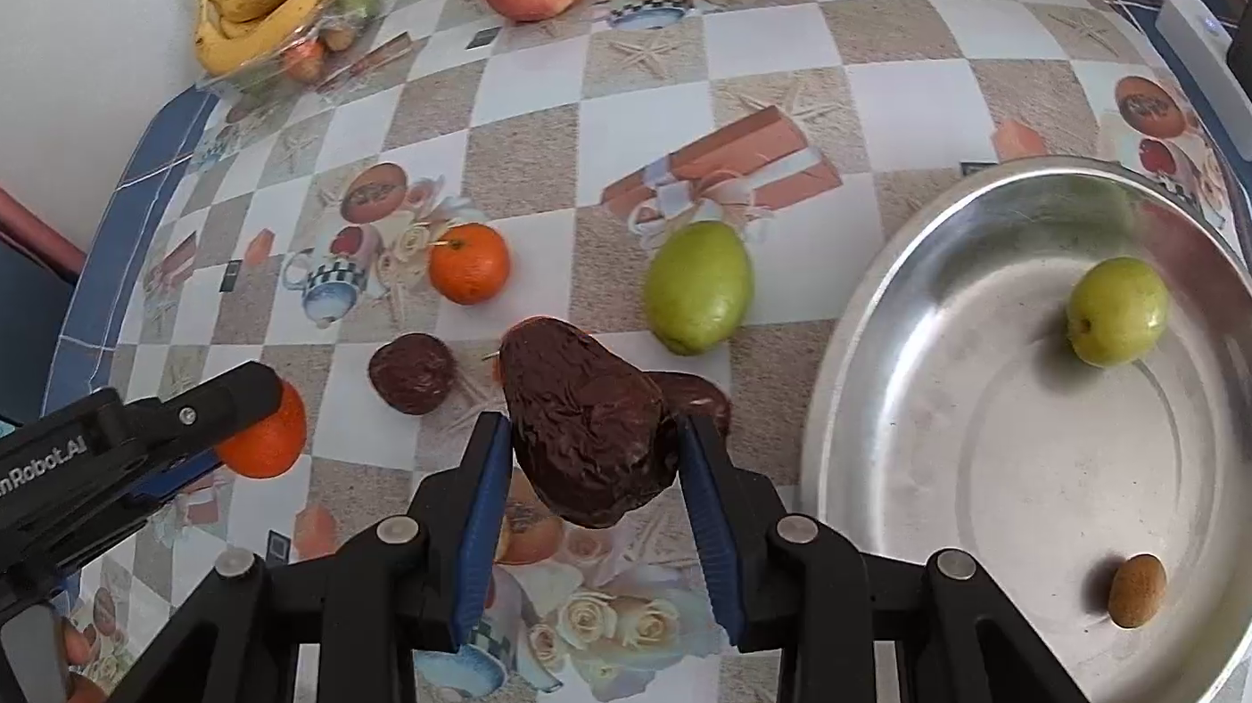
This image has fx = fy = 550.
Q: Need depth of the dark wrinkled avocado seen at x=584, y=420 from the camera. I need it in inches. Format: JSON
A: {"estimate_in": 4.2}
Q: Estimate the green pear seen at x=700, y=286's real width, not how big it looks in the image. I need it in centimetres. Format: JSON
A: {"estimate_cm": 3.9}
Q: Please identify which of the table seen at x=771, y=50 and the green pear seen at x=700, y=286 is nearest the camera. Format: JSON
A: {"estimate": "green pear"}
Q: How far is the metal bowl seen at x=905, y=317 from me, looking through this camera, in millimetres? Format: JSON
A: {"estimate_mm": 163}
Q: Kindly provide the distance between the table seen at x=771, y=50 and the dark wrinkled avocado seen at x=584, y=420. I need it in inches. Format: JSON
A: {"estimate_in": 8.4}
